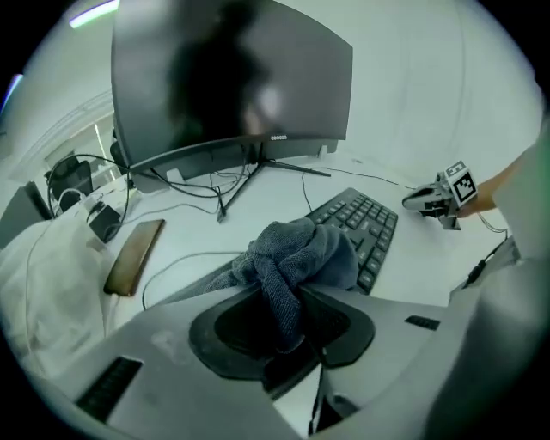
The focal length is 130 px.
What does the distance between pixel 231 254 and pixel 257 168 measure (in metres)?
0.26

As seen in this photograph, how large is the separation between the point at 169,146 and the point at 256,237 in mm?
219

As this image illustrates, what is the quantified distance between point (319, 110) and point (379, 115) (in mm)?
538

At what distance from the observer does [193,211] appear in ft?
0.78

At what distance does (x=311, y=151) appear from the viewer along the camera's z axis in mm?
525

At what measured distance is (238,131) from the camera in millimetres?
224

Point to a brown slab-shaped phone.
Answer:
(134, 257)

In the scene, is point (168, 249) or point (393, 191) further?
point (393, 191)

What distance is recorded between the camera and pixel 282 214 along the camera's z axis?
0.786 feet

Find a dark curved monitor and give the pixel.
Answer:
(233,78)

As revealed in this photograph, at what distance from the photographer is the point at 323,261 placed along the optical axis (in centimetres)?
11.0

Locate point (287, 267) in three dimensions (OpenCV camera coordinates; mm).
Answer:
(9, 39, 102)

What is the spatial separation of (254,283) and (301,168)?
1.225 feet

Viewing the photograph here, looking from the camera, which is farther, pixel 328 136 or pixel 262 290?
pixel 328 136

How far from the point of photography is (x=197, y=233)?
0.20 metres

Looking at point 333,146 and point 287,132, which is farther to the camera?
point 333,146

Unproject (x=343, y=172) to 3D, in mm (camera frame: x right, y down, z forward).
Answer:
(248, -177, 436)

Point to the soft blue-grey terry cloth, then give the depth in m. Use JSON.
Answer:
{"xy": [292, 253], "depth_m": 0.111}

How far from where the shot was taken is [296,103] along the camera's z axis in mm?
248

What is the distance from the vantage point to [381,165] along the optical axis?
58.9cm
